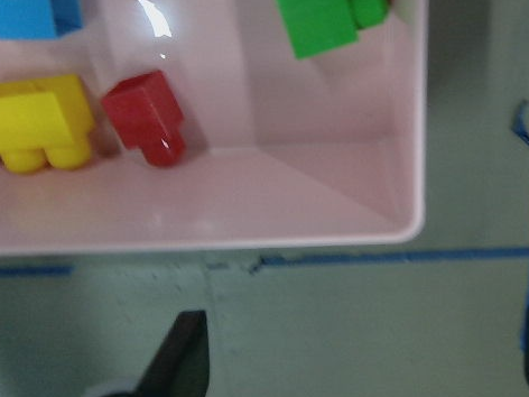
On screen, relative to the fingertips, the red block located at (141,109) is higher.
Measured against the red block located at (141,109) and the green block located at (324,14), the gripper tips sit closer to the green block.
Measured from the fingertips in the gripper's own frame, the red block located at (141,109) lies 126 mm left, 58 mm up and 165 mm forward.
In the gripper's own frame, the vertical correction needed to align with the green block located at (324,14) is 111 mm up.
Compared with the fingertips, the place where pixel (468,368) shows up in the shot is lower.
